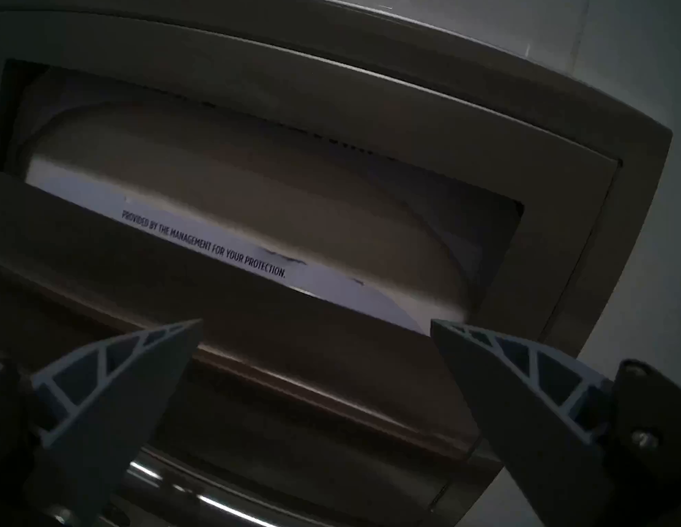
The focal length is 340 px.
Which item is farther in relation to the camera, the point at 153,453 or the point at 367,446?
the point at 367,446

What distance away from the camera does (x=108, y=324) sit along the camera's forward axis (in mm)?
198

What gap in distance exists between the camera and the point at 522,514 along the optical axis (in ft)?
0.666

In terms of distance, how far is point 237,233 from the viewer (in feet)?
0.616

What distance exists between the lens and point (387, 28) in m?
0.130

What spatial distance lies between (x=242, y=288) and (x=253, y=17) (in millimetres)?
134

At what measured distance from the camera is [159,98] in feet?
0.548

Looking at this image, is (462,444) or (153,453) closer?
(153,453)

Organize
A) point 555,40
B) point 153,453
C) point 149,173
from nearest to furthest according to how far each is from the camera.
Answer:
point 555,40 < point 153,453 < point 149,173

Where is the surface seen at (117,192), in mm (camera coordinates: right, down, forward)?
(-136, -42, 185)

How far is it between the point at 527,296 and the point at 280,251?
0.129 meters

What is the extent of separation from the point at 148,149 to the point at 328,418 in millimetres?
190

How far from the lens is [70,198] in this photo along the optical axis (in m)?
0.182

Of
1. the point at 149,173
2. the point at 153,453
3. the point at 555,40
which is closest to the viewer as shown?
the point at 555,40

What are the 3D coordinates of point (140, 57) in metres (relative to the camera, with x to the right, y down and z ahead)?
(-0.101, -0.104, 0.143)

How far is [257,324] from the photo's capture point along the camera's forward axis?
182 mm

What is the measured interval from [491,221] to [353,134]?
85 millimetres

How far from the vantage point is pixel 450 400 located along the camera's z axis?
7.05 inches

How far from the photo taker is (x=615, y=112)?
0.128m

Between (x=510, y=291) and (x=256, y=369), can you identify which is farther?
(x=256, y=369)

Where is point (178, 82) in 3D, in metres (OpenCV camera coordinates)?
(-0.079, -0.088, 0.145)

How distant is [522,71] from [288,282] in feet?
0.483

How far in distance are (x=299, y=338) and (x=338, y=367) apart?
0.026 m
